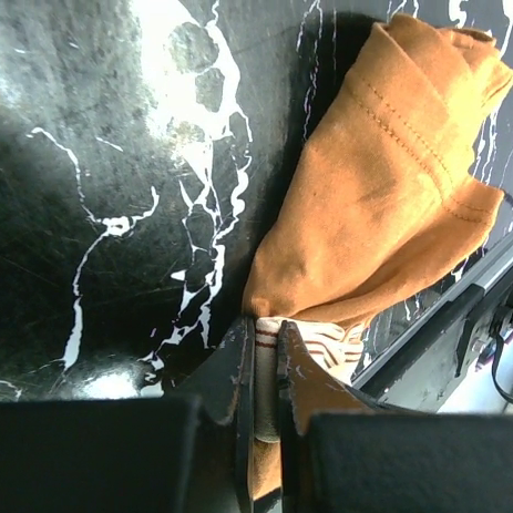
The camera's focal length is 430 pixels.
Projected onto the approach axis, the distance from the fingertips to the brown cloth located at column 386, row 209 comes to 2 centimetres.
The brown cloth located at column 386, row 209 is positioned to the gripper's right.
